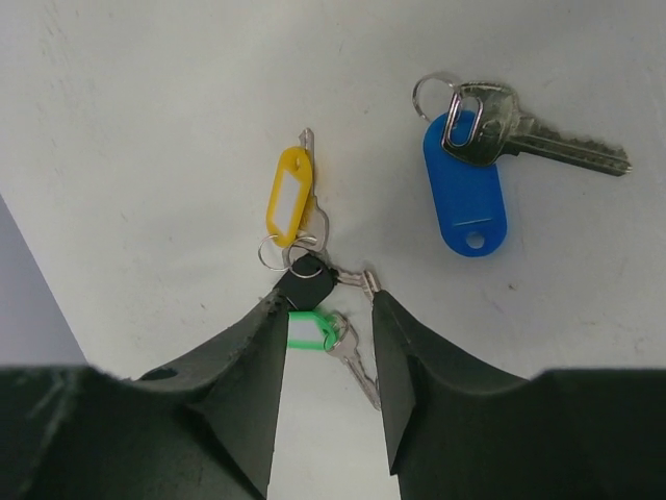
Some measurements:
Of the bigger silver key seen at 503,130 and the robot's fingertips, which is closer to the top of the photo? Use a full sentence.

The bigger silver key seen at 503,130 is closer to the top edge than the robot's fingertips.

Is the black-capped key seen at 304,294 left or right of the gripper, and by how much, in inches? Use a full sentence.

Measured sideways from the fingers, the position of the black-capped key seen at 304,294 is 0.5 in left.

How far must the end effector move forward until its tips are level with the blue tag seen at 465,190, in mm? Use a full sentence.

Projected onto the approach axis, the distance from the fingertips to the blue tag seen at 465,190 comes to 19 mm.

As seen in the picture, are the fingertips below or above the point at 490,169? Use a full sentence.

In the picture, the fingertips are below the point at 490,169.

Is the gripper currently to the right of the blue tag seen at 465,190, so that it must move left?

no

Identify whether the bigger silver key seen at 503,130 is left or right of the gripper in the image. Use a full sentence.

Horizontally, the bigger silver key seen at 503,130 is offset from the gripper to the right.

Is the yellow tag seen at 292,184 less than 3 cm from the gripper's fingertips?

no

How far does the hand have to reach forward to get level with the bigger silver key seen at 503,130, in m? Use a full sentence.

The forward offset of the bigger silver key seen at 503,130 from the gripper's fingertips along the gripper's axis is 0.024 m.

